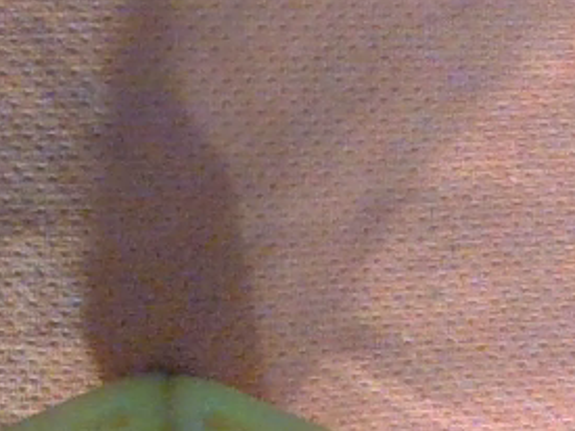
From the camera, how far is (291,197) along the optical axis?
0.090 m

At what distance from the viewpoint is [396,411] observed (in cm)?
9.8

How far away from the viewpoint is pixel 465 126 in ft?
0.301

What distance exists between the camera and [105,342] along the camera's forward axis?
0.089 metres

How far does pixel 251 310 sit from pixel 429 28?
0.118ft

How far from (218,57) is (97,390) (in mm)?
37

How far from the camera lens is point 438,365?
0.098 metres

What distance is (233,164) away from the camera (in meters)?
0.087

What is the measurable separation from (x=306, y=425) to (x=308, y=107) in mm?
32

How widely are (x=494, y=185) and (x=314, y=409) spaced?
0.032 m

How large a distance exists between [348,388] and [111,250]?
0.031 metres

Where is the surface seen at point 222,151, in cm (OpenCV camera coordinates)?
(-0.7, -0.7, 8.7)

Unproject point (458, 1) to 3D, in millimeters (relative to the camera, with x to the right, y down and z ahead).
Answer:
(18, -23, 88)

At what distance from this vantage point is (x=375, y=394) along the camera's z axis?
97mm

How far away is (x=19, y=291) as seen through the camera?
0.281 ft

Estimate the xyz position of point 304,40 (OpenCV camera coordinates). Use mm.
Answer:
(2, -18, 86)

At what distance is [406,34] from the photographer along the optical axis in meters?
0.088
